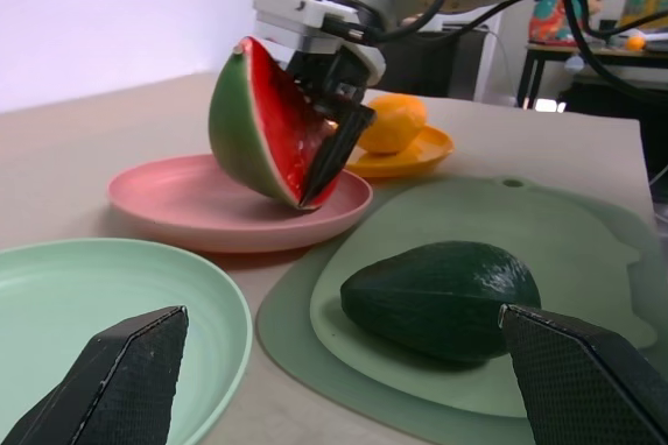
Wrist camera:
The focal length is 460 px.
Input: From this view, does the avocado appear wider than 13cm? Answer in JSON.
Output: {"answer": false}
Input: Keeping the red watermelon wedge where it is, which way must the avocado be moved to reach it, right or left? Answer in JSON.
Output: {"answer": "left"}
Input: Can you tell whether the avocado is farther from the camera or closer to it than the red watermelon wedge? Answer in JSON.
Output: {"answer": "closer"}
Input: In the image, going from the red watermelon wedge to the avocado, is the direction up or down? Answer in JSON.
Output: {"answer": "down"}
